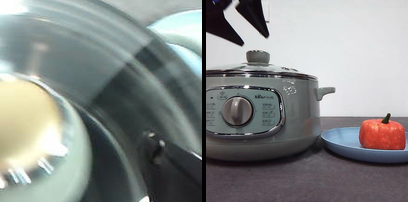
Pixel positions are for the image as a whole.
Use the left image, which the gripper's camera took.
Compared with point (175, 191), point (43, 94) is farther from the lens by 5 centimetres.
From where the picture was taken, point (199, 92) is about 24 centimetres away.
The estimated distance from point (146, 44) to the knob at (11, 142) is 13 centimetres.
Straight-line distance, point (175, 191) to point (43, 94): 7 centimetres.
